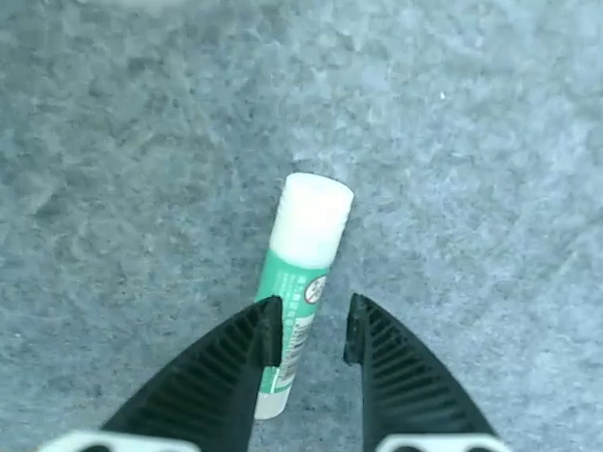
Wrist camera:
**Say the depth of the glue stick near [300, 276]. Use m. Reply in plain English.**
Seen from the camera, the glue stick near [300, 276] lies at a depth of 0.128 meters.

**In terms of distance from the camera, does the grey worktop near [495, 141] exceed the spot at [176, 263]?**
no

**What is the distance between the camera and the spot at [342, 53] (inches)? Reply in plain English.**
In camera coordinates, the spot at [342, 53] has a depth of 4.7 inches.

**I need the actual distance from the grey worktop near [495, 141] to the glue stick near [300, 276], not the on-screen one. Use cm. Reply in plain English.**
distance from the grey worktop near [495, 141] to the glue stick near [300, 276] is roughly 6.9 centimeters

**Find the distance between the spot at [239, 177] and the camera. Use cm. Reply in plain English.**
Looking through the camera, the spot at [239, 177] is about 13.4 centimeters away.

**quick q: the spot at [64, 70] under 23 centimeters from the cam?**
yes

